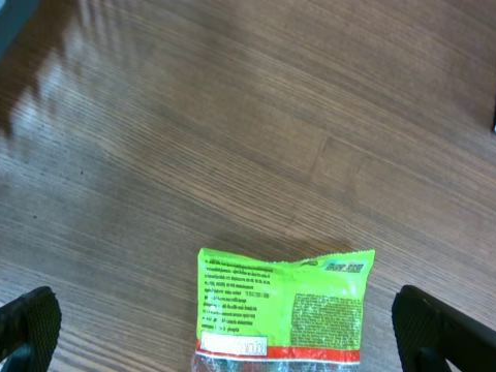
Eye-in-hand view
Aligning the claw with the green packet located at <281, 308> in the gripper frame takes 4 cm right and 11 cm down.
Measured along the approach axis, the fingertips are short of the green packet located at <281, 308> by 11 cm.
